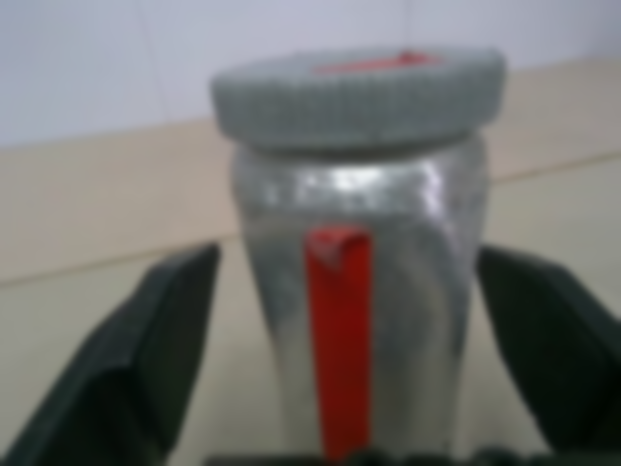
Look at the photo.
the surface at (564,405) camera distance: 2.5 in.
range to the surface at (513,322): 3.1 in.
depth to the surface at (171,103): 22.2 in.
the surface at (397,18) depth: 24.1 in.
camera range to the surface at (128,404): 2.3 in.
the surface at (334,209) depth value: 2.2 in.
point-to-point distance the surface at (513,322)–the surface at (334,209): 2.0 in.
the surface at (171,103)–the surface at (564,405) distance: 23.7 in.
